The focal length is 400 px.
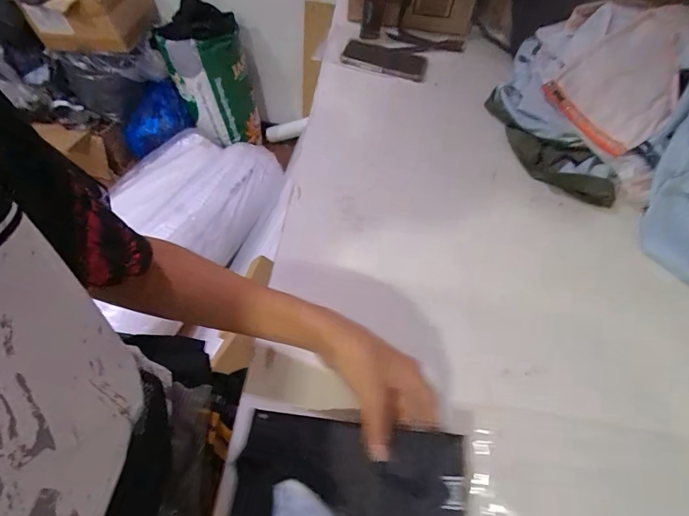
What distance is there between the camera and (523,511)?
0.386 metres

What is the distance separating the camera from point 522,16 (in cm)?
83.3

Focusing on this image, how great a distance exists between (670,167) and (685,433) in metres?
0.372

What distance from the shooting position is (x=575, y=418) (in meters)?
0.433

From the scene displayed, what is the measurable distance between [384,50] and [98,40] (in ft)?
3.540

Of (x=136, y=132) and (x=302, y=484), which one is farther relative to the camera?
(x=136, y=132)

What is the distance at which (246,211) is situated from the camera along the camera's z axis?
1466 millimetres

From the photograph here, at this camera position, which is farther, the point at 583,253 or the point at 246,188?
the point at 246,188

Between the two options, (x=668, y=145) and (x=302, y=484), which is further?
(x=668, y=145)

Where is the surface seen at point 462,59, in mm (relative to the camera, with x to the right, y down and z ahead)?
(254, -430, 853)

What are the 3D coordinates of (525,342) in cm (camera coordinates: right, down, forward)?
(21.5, 10.0, 47.5)

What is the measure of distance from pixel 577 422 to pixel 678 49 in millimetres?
569

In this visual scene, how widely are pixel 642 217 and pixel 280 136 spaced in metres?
1.588

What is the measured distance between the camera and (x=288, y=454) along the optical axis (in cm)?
37.0

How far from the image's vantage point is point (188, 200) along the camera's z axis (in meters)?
1.501

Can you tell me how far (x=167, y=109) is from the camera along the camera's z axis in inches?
60.27

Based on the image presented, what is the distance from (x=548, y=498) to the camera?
39.4 centimetres

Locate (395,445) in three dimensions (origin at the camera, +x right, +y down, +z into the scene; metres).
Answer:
(0.046, 0.173, 0.368)

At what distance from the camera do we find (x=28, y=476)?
24.9 cm

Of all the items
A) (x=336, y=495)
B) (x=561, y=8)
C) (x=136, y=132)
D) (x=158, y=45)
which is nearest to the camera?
(x=336, y=495)

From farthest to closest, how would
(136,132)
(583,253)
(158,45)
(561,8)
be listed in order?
(136,132) > (158,45) > (561,8) > (583,253)

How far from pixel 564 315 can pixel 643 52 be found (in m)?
0.430

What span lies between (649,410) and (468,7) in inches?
30.81
